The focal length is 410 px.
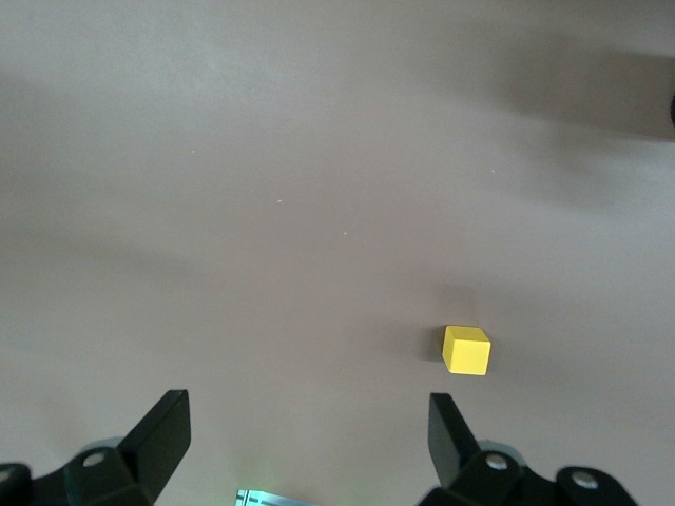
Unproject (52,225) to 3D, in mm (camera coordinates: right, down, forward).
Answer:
(-411, -42, 577)

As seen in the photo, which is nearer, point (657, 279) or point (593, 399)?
point (657, 279)

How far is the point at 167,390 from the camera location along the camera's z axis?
63.3 cm

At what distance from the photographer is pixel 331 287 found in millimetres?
583

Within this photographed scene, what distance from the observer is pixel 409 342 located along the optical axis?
600 millimetres

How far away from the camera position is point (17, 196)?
1.866 ft

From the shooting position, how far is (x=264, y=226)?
0.566m

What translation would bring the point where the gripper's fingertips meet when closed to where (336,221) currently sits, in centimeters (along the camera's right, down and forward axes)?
(0.6, -10.5, 39.7)

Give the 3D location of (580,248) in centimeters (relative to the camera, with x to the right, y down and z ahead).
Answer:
(33.1, -0.9, 55.7)

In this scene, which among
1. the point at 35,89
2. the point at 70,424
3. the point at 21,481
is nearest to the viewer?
the point at 21,481

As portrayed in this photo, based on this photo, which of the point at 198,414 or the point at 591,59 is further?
the point at 198,414

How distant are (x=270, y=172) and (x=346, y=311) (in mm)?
223

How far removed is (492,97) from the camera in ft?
1.694

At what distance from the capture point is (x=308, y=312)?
1.949 ft

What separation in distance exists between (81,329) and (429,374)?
530mm

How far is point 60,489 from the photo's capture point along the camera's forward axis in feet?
0.335

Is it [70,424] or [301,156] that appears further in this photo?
[70,424]

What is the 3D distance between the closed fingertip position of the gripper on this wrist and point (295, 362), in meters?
0.464

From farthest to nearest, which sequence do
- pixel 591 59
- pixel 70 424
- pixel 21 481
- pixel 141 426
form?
pixel 70 424, pixel 591 59, pixel 141 426, pixel 21 481

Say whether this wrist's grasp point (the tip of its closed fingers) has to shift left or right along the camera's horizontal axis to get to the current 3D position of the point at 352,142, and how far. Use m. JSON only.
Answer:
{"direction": "right", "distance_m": 0.027}

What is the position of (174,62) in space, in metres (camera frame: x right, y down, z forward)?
(-0.213, -0.247, 0.520)

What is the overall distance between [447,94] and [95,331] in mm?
608

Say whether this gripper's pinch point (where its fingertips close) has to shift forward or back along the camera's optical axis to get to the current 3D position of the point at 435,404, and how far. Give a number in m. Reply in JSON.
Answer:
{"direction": "back", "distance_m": 0.019}

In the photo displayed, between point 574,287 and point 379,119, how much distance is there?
14.12 inches

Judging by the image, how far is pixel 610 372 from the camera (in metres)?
0.599

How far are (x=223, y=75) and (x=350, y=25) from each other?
17.3cm

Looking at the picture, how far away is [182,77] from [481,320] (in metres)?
0.525
